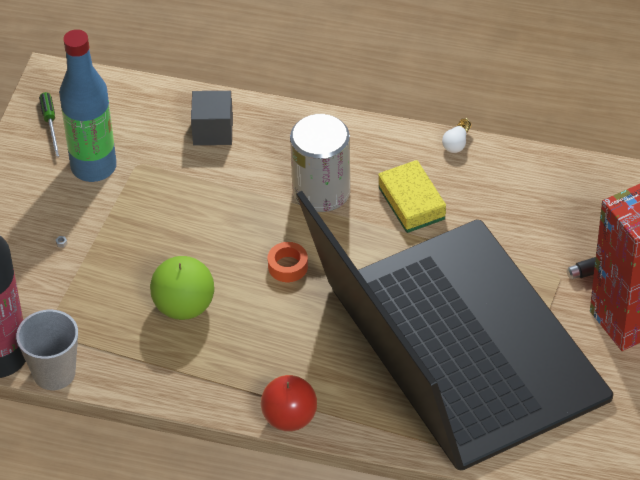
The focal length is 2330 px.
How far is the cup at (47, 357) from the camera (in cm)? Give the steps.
True size ~ 9.5 cm
Opposite edges: (47, 310), (47, 389)
Apparent size = 389 - 310 = 79 px
Distance from the camera = focal length * true size / apparent size = 2330 * 9.5 / 79 = 280.2 cm
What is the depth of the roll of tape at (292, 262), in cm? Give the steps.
True size ~ 4.8 cm
Opposite edges: (268, 262), (307, 262)
Apparent size = 307 - 268 = 39 px
Distance from the camera = focal length * true size / apparent size = 2330 * 4.8 / 39 = 286.8 cm
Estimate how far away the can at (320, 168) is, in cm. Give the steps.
True size ~ 12.5 cm
Opposite edges: (319, 114), (321, 211)
Apparent size = sqrt((321 - 319)**2 + (211 - 114)**2) = 97 px
Distance from the camera = focal length * true size / apparent size = 2330 * 12.5 / 97 = 300.3 cm
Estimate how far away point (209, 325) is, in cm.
284.1
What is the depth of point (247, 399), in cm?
277.1
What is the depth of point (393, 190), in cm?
293.9
